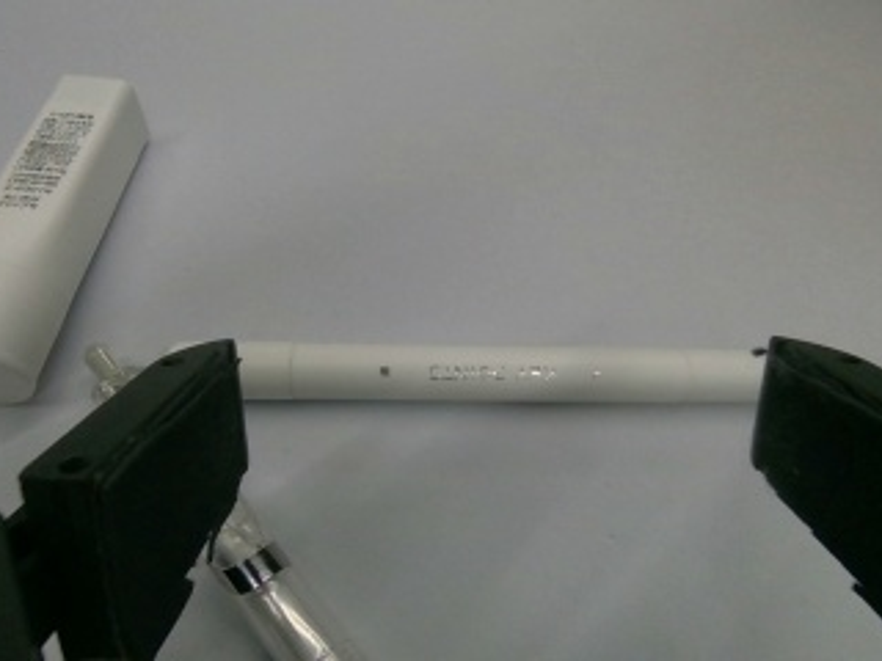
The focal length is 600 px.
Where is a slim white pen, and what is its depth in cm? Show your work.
Location: (500, 373)
Edges: (499, 400), (500, 348)
Apparent span = √((500 − 499)² + (400 − 348)²) = 52 px
Physical span ≈ 1.2 cm
Depth = focal length × physical span ÷ apparent span = 600 × 1.2 ÷ 52 = 13.8 cm
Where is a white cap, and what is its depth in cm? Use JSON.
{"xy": [17, 240], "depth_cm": 12.7}
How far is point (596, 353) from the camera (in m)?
0.14
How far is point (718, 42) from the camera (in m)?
0.24
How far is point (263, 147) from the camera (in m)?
0.18
